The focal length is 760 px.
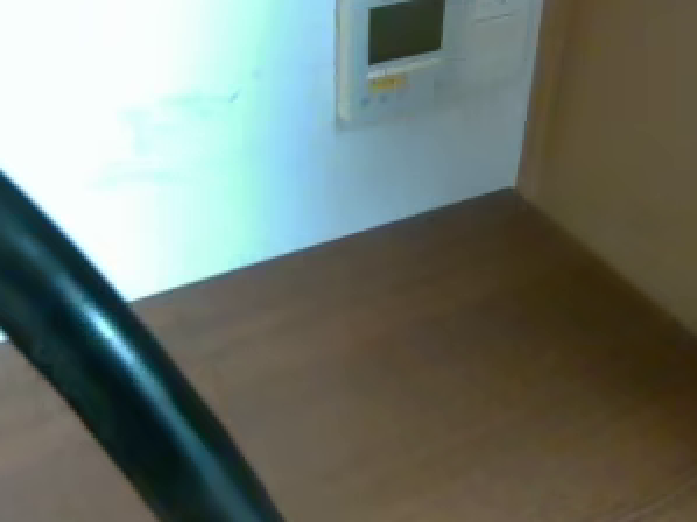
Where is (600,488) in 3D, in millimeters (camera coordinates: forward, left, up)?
(572, -197, -177)

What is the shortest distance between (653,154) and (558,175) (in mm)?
138

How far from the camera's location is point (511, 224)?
2.811 ft

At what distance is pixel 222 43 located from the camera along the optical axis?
64.8 cm

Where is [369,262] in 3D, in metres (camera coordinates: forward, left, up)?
(0.801, -0.023, -0.002)

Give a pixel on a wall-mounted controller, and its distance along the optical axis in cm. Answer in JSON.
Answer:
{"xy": [402, 40], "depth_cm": 72.2}

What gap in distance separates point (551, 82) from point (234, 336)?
1.401 feet

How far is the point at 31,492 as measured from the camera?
565mm

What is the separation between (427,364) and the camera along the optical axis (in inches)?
26.75

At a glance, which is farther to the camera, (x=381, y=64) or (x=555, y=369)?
(x=381, y=64)

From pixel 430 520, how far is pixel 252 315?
0.275 meters

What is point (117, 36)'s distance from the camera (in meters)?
0.602

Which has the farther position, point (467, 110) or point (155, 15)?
point (467, 110)

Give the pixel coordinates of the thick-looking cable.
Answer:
[99, 341]

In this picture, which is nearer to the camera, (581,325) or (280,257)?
(581,325)

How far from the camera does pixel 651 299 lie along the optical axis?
29.75 inches

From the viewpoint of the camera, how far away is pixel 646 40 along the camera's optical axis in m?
0.685

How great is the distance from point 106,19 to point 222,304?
0.911 ft

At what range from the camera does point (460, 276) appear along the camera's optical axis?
2.574ft
